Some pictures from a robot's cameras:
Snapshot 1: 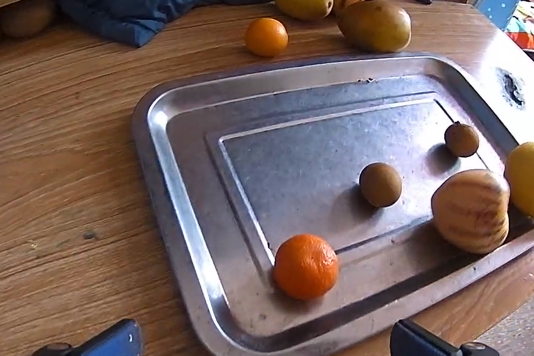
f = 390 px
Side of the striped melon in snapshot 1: right.
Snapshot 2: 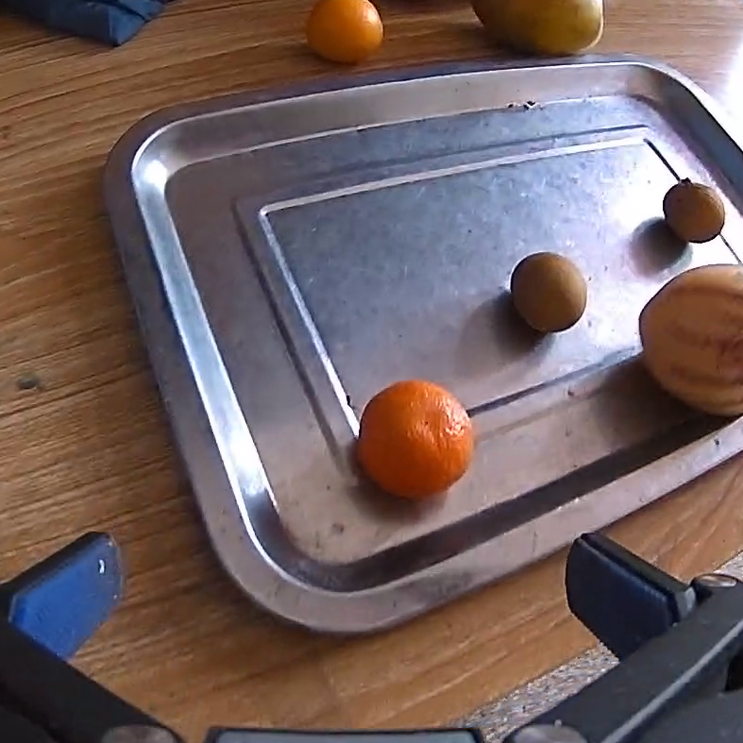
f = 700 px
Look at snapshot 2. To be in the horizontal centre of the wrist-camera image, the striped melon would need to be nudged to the left.
